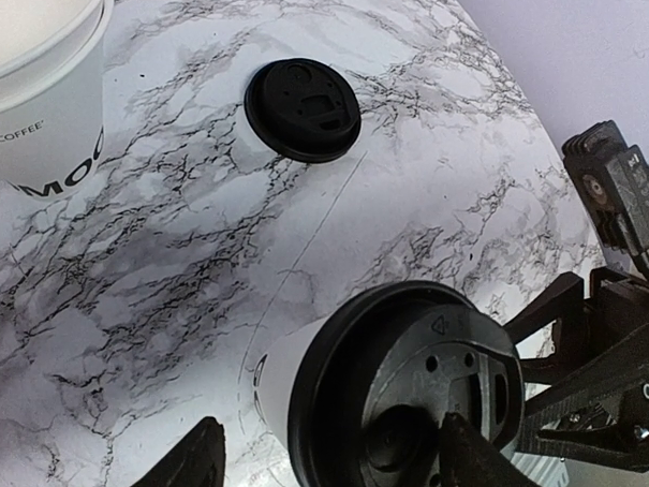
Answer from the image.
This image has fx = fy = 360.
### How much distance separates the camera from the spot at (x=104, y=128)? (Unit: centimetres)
about 19.2 centimetres

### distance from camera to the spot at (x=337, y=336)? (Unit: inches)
about 3.7 inches

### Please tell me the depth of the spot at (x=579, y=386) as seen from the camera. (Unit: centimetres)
about 10.4 centimetres

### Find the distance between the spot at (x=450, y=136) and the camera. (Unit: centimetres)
about 32.2 centimetres

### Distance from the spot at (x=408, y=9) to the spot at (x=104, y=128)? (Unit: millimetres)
about 362 millimetres

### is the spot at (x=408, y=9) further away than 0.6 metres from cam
no

